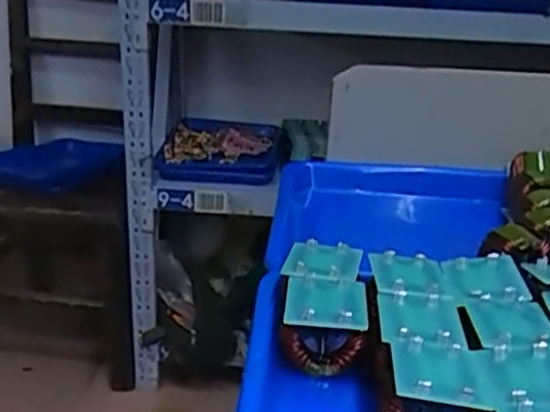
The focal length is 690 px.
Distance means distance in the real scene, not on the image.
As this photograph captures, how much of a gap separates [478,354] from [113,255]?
49.69 inches

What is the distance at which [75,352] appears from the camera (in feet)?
5.767

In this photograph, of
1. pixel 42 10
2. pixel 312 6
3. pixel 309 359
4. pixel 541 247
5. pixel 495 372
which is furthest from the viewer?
pixel 42 10

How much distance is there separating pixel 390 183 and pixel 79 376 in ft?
3.965

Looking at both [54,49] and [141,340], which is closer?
[141,340]

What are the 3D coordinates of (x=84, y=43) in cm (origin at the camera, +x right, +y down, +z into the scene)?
(-49.0, -41.9, 179.6)

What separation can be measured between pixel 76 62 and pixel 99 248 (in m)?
0.551

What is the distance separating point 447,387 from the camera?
32.7 centimetres

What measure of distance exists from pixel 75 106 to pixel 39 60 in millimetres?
196

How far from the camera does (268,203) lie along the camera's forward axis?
1397 mm

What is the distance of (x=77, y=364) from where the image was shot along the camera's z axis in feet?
5.587

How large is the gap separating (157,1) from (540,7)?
0.714 m

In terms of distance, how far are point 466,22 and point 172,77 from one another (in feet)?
2.474

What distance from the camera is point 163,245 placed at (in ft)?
4.914

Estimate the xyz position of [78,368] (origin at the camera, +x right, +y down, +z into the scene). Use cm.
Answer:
(-47.5, 39.4, 169.0)

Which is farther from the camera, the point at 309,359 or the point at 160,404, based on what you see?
the point at 160,404

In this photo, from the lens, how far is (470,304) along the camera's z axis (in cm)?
40.1

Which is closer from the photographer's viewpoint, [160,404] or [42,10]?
[160,404]

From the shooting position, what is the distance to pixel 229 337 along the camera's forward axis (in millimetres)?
1574

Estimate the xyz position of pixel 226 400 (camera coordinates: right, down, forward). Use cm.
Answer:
(-10.8, 43.3, 154.4)

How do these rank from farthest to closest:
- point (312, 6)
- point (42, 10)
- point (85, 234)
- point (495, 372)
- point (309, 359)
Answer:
point (42, 10) → point (85, 234) → point (312, 6) → point (309, 359) → point (495, 372)

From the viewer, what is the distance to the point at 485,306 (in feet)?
1.307

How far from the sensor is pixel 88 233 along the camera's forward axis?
1.509 meters
